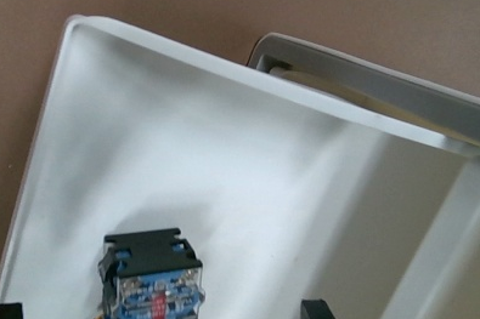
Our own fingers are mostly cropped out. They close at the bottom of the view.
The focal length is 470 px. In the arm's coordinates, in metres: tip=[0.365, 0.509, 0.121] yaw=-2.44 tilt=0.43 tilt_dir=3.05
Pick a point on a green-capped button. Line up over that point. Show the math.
Green-capped button: at (152, 301)
Where the gripper would land: (147, 268)
Error right in the image ~ 0.000 m
Error up in the image ~ -0.011 m
Image right, in the arm's axes = (cos(yaw), sin(yaw)) = (cos(-2.44), sin(-2.44)) = (-0.764, -0.645)
Image up, in the arm's axes = (-sin(yaw), cos(yaw)) = (0.645, -0.764)
Move = error right * image right + error up * image up = 0.000 * (-0.764, -0.645) + (-0.011) * (0.645, -0.764) = (-0.007, 0.008) m
Target = tip + move = (0.365, 0.509) + (-0.007, 0.008) = (0.358, 0.517) m
Length of the move = sqrt((-0.007)**2 + 0.008**2) = 0.011 m
Lined up before moving (within 0.02 m)? 0.011 < 0.02, so yes
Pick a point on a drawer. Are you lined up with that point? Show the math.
Drawer: at (107, 125)
Where the gripper would land: (147, 268)
Error right in the image ~ -0.007 m
Error up in the image ~ 0.053 m
Image right, in the arm's axes = (cos(yaw), sin(yaw)) = (cos(-2.44), sin(-2.44)) = (-0.764, -0.645)
Image up, in the arm's axes = (-sin(yaw), cos(yaw)) = (0.645, -0.764)
Move = error right * image right + error up * image up = -0.007 * (-0.764, -0.645) + 0.053 * (0.645, -0.764) = (0.040, -0.036) m
Target = tip + move = (0.365, 0.509) + (0.040, -0.036) = (0.405, 0.473) m
Length of the move = sqrt(0.040**2 + (-0.036)**2) = 0.054 m
Lined up (within 0.02 m)? 0.054 >= 0.02, so no
